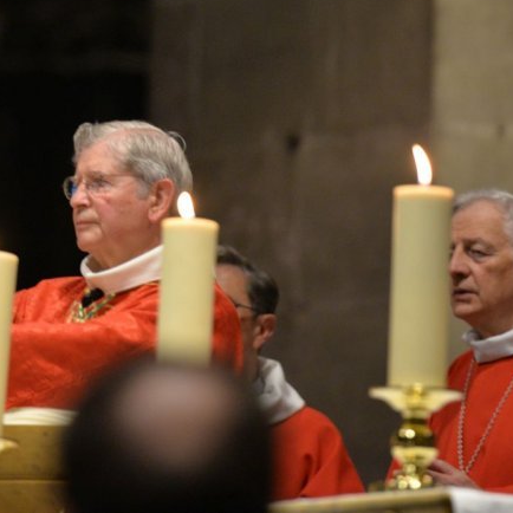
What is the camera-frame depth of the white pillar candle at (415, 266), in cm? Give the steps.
Opposite edges: (418, 145), (411, 387)
Physical span parallel to the image plane ≈ 34.8 cm
Span in pixels = √((418 - 411)² + (387 - 145)²) = 242 px
Focal length ≈ 5100 px
Distance from the camera = focal length × physical span / span in pixels = 5100 × 34.8 / 242 = 733.4 cm
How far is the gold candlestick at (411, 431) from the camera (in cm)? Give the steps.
Opposite edges: (415, 384), (415, 489)
Physical span parallel to the image plane ≈ 15.4 cm
Span in pixels = 489 - 384 = 105 px
Distance from the camera = focal length × physical span / span in pixels = 5100 × 15.4 / 105 = 748.0 cm
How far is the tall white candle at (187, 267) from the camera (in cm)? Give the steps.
Opposite edges: (190, 194), (181, 360)
Physical span parallel to the image plane ≈ 24.7 cm
Span in pixels = √((190 - 181)² + (360 - 194)²) = 166 px
Distance from the camera = focal length × physical span / span in pixels = 5100 × 24.7 / 166 = 758.9 cm
